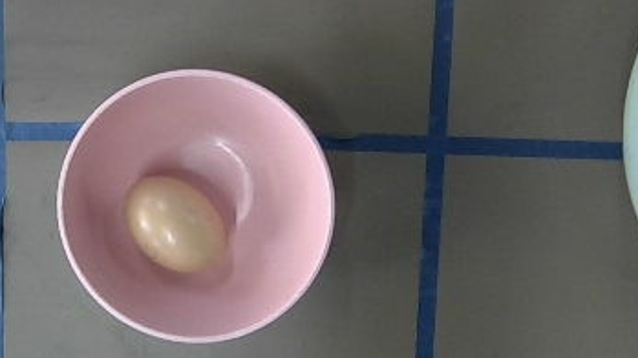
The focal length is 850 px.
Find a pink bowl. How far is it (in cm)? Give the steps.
Pixel: (214, 130)
Endpoints: (98, 109), (291, 302)
Apparent span = √((291 − 98)² + (302 − 109)²) = 273 px
Real span ≈ 13.3 cm
Distance = focal length × real span / apparent span = 850 × 13.3 / 273 = 41.4 cm
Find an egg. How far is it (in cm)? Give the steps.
Pixel: (174, 221)
Endpoints: (135, 184), (215, 264)
Apparent span = √((215 − 135)² + (264 − 184)²) = 113 px
Real span ≈ 5.9 cm
Distance = focal length × real span / apparent span = 850 × 5.9 / 113 = 44.4 cm
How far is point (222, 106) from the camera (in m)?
0.431
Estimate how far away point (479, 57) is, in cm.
45.0
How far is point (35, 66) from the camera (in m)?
0.464
